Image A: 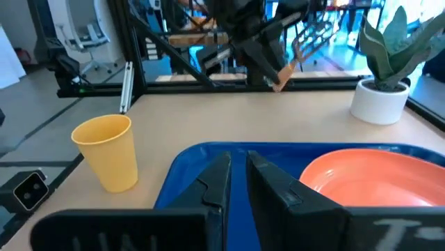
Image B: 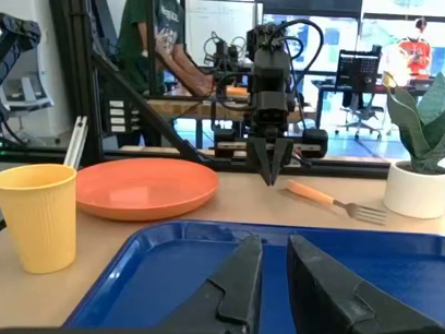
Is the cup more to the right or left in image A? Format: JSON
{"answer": "left"}
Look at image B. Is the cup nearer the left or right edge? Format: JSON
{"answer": "left"}
